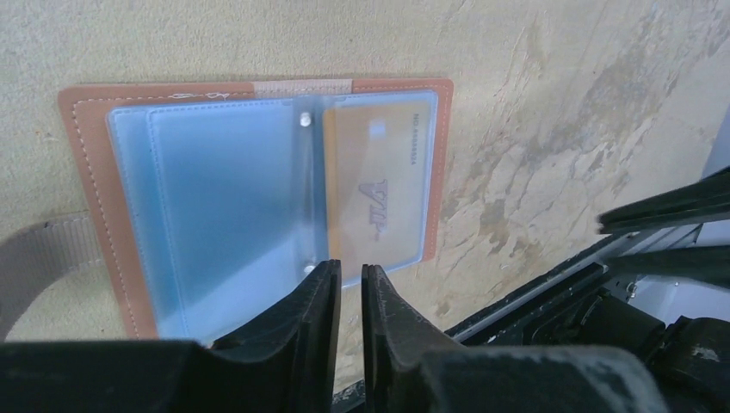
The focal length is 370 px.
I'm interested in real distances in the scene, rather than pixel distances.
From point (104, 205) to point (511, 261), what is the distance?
27.0 centimetres

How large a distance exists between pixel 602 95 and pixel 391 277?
0.702 ft

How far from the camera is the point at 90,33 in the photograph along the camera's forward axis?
0.365ft

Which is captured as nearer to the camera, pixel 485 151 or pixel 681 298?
pixel 485 151

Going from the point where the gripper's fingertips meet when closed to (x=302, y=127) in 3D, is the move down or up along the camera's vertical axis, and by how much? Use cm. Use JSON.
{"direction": "up", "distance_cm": 5.7}

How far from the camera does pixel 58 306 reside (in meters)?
0.13

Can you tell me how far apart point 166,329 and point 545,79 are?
25.0cm

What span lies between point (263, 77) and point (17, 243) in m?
0.10

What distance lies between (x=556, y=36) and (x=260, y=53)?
0.606ft

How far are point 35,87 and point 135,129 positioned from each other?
1.06 inches

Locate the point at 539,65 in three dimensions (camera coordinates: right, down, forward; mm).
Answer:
(105, -88, 228)

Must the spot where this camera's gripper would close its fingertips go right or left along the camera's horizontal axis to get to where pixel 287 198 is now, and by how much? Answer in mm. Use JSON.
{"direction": "left", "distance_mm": 28}

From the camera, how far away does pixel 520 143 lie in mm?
246

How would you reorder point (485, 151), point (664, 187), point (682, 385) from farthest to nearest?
point (664, 187) > point (682, 385) > point (485, 151)

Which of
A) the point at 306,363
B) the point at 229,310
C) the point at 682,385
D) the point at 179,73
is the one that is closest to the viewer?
the point at 306,363

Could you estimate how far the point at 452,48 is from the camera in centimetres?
18.7

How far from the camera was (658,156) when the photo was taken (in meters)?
0.38

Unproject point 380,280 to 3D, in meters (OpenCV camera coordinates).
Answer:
(0.003, 0.023, 0.118)

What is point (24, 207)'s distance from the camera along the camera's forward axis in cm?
11.8

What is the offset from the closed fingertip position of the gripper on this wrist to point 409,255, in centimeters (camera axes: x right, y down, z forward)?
(3.0, 0.3, 6.7)

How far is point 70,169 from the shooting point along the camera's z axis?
12.1cm

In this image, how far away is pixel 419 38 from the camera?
174 millimetres

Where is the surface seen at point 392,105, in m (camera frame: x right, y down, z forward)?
(0.011, -0.047, 0.169)

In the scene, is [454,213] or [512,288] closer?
[454,213]

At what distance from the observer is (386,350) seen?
65 millimetres

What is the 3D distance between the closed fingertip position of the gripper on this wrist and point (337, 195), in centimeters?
3.8

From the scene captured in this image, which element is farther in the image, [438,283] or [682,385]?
[682,385]
